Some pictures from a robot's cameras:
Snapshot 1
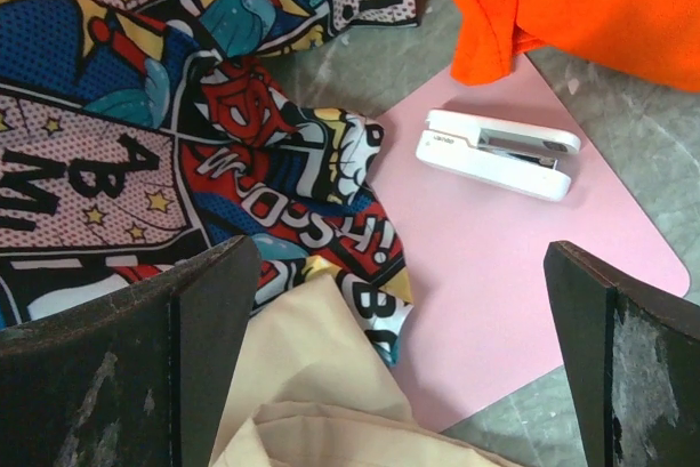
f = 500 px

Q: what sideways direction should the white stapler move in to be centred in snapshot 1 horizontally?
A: left
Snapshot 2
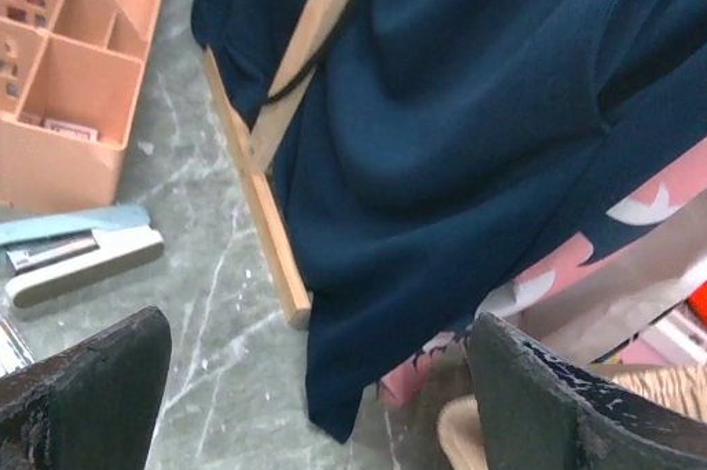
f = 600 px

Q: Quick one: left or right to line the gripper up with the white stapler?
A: left
